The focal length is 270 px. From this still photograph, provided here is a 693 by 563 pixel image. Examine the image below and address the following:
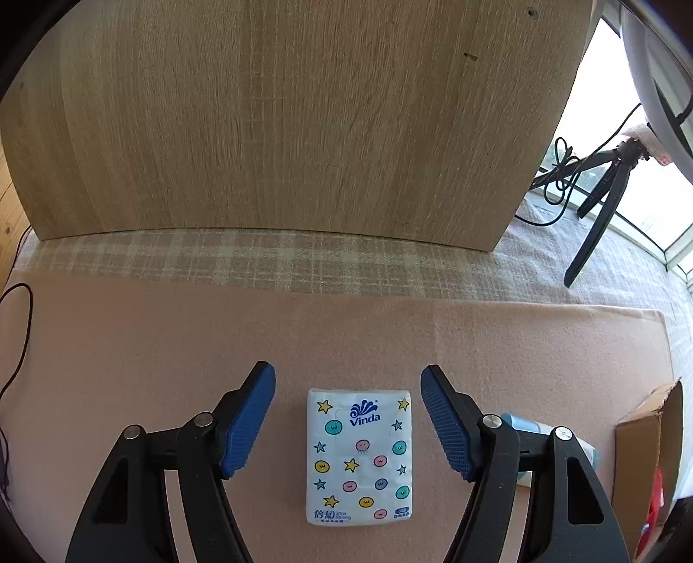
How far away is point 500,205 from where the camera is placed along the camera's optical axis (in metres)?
0.18

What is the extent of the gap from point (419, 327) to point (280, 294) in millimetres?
96

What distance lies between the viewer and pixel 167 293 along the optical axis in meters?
0.16

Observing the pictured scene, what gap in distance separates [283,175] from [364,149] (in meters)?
0.06

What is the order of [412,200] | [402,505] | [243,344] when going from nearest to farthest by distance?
1. [402,505]
2. [243,344]
3. [412,200]

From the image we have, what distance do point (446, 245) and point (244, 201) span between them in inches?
6.53

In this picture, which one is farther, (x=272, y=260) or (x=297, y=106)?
(x=272, y=260)

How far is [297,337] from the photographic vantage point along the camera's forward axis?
16.3 centimetres

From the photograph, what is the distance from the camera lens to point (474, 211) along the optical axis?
0.604 ft

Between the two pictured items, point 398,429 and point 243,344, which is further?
point 243,344

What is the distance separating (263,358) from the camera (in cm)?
15.4

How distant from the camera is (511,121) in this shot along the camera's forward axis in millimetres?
121

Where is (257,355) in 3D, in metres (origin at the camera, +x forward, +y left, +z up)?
(0.154, 0.056, -0.037)

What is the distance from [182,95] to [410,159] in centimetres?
15.3

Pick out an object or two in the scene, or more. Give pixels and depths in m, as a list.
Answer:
- wooden board (282, 121): 0.130 m
- white tissue pack (360, 455): 0.110 m

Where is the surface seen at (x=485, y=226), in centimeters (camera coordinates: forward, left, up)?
(19.5, -11.4, 5.7)

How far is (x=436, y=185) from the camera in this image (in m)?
0.17

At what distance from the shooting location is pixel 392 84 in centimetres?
11.3
